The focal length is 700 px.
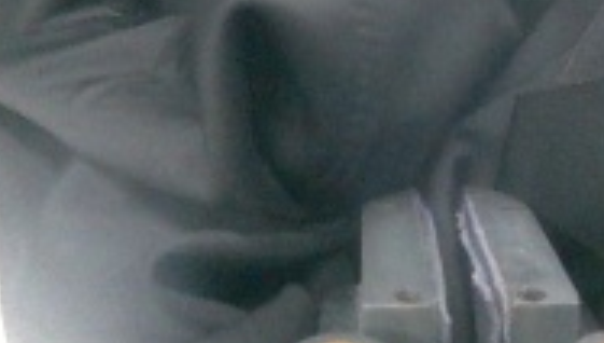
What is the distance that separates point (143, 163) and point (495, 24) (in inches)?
3.01

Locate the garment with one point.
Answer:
[340,24]

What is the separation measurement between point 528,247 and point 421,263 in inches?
0.54

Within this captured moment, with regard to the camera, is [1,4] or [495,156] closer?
[495,156]

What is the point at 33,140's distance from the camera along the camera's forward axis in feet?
0.538

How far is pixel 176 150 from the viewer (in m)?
0.142

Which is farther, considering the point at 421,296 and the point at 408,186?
the point at 408,186

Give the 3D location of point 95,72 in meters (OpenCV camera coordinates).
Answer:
(-0.045, -0.022, 0.163)

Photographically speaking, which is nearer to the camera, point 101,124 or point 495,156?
point 495,156

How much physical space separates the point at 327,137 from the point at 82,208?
50 mm

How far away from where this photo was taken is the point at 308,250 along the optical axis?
128 mm

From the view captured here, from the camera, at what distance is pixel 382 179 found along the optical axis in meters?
0.134

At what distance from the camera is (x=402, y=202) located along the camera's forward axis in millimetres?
117

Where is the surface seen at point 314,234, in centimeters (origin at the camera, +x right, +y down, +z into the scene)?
(0.3, 1.2, 13.1)

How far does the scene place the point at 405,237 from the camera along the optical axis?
9.4cm

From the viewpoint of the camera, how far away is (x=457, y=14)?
0.142m

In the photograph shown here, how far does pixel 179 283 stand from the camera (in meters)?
0.129
